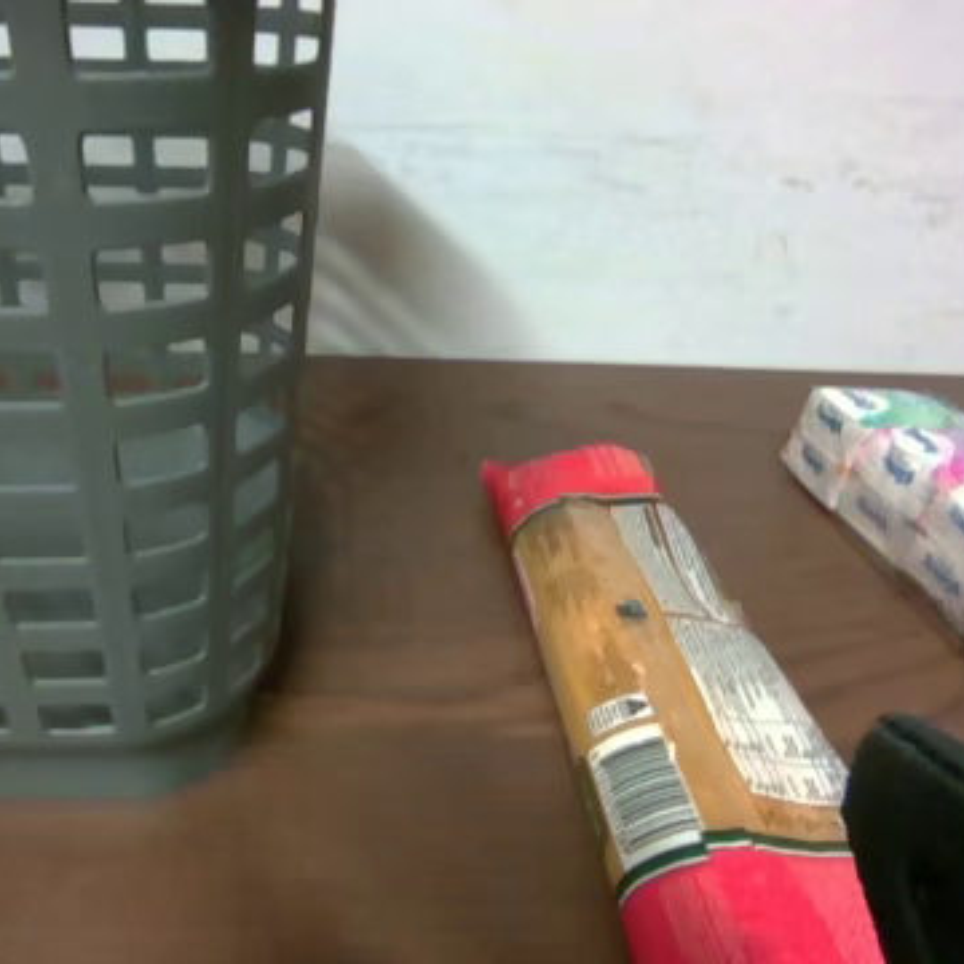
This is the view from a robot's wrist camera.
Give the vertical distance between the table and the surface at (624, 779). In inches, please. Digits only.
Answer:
1.1
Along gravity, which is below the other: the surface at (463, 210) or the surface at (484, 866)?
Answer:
surface at (484, 866)
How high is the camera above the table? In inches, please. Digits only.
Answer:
9.7
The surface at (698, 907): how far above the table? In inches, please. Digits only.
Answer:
1.2
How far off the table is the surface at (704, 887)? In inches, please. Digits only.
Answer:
1.3
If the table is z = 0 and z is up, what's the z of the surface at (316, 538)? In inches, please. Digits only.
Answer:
0.0
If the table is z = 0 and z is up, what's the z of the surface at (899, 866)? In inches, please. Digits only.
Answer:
6.7
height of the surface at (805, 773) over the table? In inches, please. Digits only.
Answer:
1.1
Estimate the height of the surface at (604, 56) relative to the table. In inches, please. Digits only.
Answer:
7.9
